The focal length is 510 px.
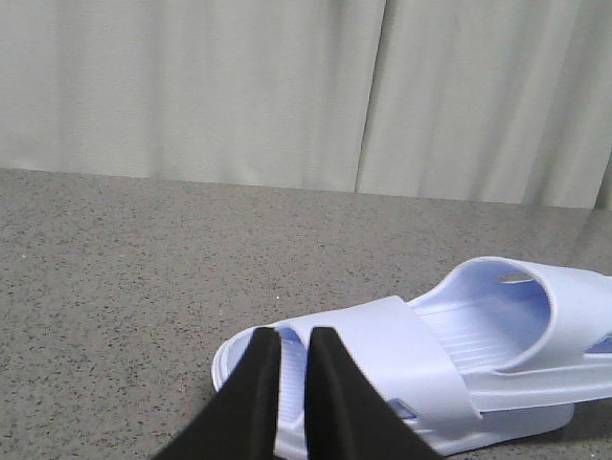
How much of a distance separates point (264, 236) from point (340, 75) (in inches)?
8.64

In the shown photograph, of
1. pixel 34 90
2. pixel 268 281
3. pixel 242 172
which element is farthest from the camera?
pixel 242 172

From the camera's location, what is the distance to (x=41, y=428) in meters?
0.27

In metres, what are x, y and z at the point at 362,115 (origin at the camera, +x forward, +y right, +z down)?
(0.622, 0.068, -0.138)

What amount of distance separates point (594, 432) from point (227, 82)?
462 mm

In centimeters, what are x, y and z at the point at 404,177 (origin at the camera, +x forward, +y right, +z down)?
(67.4, 12.8, -6.8)

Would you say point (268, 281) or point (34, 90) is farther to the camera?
point (34, 90)

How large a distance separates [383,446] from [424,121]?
2.014 ft

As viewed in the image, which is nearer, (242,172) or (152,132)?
(152,132)

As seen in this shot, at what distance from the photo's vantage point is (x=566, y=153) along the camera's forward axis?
73.2 cm

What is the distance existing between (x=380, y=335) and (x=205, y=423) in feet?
0.76

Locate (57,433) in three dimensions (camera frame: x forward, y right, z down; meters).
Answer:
(0.265, -0.127, 0.103)

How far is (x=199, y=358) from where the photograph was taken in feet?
1.09

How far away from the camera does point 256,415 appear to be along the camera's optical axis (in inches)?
3.08

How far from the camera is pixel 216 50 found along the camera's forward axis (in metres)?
0.55

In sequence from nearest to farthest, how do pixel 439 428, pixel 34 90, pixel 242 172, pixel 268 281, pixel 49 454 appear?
pixel 49 454 < pixel 439 428 < pixel 268 281 < pixel 34 90 < pixel 242 172

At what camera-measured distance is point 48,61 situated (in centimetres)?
51.5

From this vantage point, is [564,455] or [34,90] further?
[34,90]

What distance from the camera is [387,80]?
1.998ft

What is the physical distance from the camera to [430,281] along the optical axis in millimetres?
486

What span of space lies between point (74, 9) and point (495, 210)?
1.823 ft

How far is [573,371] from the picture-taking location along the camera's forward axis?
0.29 meters
